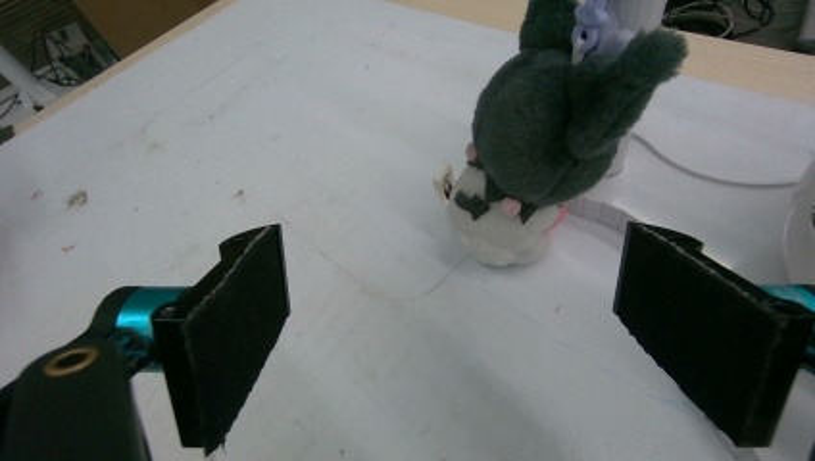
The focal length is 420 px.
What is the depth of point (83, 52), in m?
1.728
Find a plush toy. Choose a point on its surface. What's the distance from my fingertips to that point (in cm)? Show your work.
Where the fingertips would meet: pixel (440, 254), depth ≈ 11.2 cm
Plush toy: pixel (564, 98), depth ≈ 14.6 cm
Ahead = object depth - fingertip depth = 14.6 - 11.2 = 3.4 cm
Right of the fingertips ≈ 4.6 cm
Down from the fingertips ≈ -5.2 cm
Straight-line distance = √(ahead² + right² + down²) = √(3.4² + 4.6² + (-5.2)²) = 7.7 cm
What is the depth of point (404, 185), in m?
0.270
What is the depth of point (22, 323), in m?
0.273
